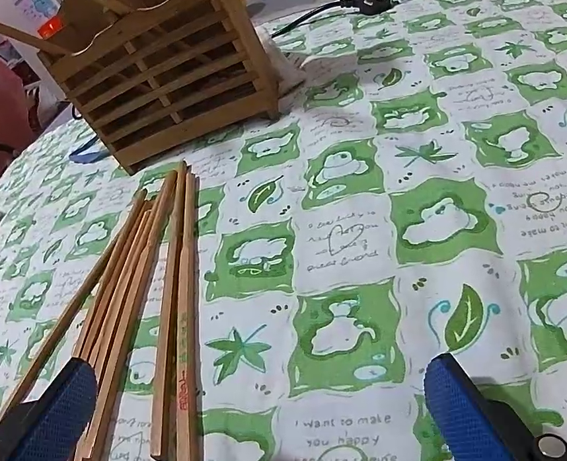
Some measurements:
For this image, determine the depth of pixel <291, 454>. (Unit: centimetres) approximately 12.2 cm
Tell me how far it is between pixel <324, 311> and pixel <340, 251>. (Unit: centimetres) approximately 3.0 cm
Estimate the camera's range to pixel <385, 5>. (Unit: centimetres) approximately 36.9 cm
